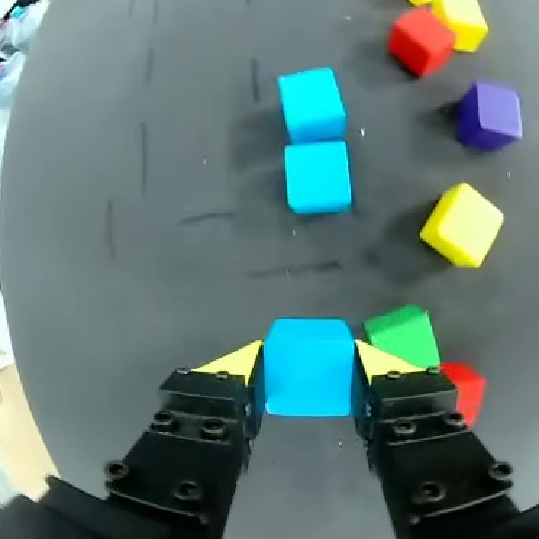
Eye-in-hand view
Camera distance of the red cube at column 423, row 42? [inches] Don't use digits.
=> Six inches
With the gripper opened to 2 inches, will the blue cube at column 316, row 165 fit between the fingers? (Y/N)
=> Y
